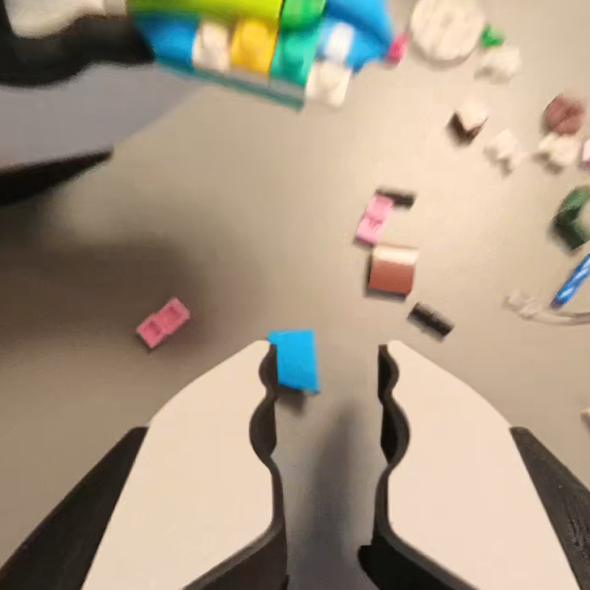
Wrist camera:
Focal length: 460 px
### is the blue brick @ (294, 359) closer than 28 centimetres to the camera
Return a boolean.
true

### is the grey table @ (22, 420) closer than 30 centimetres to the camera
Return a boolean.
true

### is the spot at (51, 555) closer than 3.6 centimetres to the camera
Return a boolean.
false

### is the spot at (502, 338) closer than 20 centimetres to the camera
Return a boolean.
true

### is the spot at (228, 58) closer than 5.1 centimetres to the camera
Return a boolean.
false

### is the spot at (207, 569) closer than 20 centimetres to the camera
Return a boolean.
true

